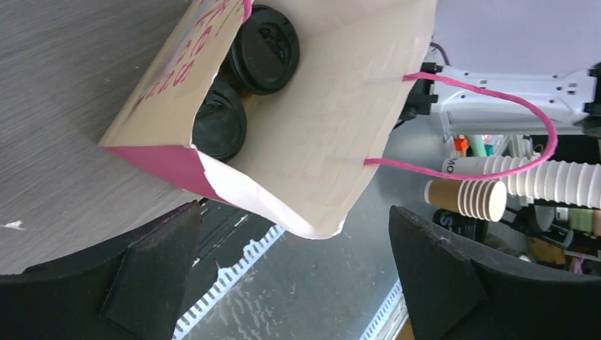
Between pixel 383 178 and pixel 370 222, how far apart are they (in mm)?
99

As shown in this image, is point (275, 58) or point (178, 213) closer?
point (178, 213)

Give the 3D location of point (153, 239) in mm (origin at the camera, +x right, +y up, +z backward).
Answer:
(-47, -22, -101)

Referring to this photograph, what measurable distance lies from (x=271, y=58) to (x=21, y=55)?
23.2cm

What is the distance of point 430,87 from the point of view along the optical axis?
0.480 metres

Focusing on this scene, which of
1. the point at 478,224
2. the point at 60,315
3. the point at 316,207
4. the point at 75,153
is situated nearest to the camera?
the point at 60,315

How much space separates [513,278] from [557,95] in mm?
478

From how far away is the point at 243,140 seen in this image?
32.6 centimetres

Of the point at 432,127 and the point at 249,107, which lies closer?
the point at 249,107

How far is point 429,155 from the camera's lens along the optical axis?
81.2 cm

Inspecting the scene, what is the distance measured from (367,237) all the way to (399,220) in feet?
1.803

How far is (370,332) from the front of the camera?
688 mm

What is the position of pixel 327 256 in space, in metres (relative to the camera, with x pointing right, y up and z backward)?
(0.049, -0.159, -0.585)

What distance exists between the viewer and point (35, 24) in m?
0.298

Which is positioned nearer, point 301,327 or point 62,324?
point 62,324

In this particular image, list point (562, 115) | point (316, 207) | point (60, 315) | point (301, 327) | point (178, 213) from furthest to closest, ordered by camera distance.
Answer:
point (301, 327) → point (562, 115) → point (316, 207) → point (178, 213) → point (60, 315)

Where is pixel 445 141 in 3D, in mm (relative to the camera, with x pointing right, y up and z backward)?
(390, 76, -862)

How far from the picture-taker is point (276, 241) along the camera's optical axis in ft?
1.663

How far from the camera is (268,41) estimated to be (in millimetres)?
329

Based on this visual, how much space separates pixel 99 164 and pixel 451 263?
363 mm

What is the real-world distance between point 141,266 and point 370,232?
0.616 m

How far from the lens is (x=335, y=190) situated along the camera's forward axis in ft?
0.720

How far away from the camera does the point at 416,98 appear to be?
0.483m
